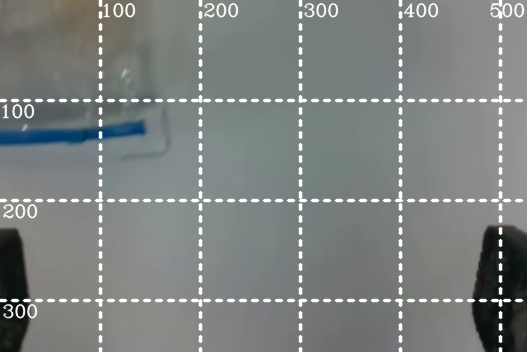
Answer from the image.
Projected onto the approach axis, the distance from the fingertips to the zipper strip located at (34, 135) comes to 0.286 m.
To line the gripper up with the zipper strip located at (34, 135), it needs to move 0.140 m to the left.
